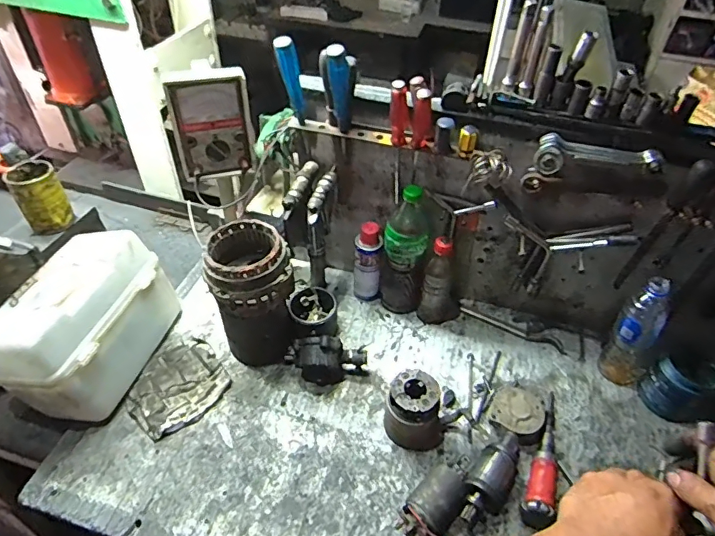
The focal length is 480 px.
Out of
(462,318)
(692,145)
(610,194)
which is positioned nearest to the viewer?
(692,145)

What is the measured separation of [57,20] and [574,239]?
51.41 inches

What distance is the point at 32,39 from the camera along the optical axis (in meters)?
1.272

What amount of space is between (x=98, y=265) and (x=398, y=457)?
1.838 feet

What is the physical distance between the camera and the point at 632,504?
0.448m

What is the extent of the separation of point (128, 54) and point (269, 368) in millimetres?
758

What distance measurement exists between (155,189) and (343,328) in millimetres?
741

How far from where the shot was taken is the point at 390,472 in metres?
0.727

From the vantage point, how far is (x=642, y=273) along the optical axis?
0.797m

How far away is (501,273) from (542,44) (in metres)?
0.422

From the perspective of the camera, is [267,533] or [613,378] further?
[613,378]

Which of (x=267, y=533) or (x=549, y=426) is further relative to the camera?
(x=549, y=426)

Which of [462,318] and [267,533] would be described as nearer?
[267,533]

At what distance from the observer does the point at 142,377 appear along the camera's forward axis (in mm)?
828

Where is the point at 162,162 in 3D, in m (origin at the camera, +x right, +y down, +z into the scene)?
(-0.505, -0.275, 1.255)

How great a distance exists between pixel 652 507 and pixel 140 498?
644 millimetres

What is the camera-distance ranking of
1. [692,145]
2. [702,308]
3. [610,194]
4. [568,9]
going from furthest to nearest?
[568,9], [702,308], [610,194], [692,145]

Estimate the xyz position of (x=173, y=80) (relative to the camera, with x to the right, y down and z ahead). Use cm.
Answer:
(-27.4, -28.0, 72.1)

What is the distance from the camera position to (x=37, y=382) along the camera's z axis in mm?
682

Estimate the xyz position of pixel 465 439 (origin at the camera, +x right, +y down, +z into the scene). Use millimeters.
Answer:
(170, 271, 765)

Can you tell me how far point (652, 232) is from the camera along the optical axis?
0.741 m

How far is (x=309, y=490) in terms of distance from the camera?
0.707 metres

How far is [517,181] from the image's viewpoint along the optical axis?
0.752 m
